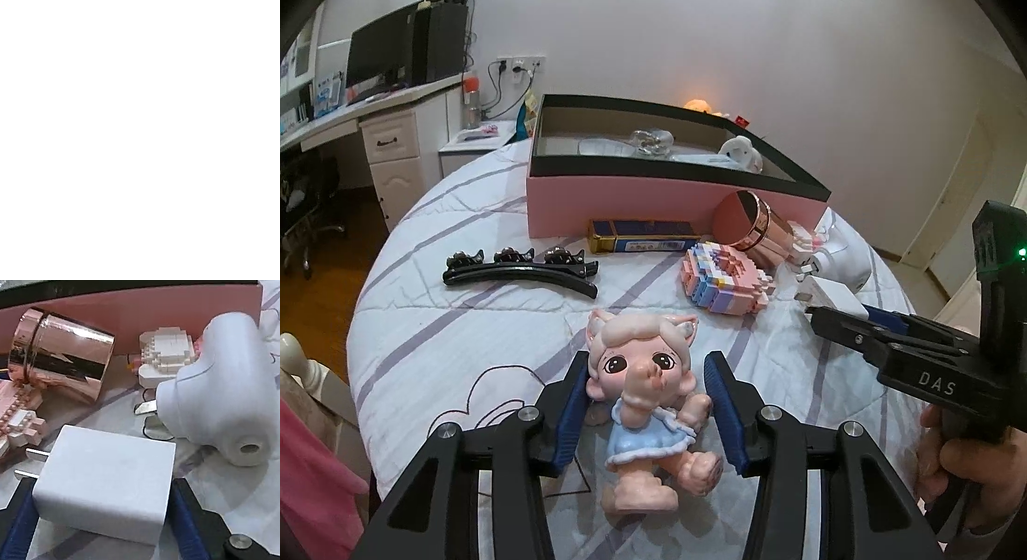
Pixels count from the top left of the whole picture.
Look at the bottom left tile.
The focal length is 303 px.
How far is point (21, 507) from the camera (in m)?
0.095
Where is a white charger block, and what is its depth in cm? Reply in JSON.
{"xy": [107, 485], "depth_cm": 10.7}
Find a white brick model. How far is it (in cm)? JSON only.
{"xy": [164, 358], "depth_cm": 15.3}
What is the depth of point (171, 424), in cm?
13.1
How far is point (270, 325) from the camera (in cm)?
18.9
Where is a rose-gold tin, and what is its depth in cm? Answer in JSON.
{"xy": [58, 363], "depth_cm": 15.3}
